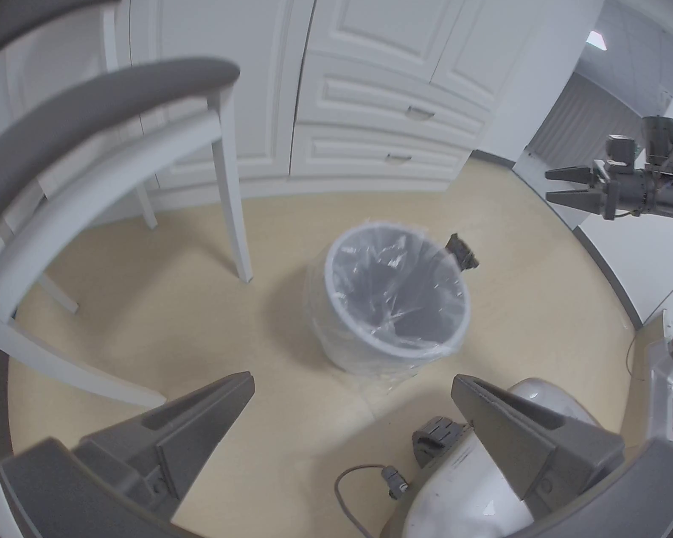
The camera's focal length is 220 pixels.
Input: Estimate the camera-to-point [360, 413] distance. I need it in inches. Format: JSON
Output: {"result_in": 15.3}
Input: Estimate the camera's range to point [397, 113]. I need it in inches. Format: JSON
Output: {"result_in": 23.1}
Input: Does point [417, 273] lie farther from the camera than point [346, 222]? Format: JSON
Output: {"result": false}
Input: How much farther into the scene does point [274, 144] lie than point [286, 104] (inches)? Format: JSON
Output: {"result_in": 3.4}
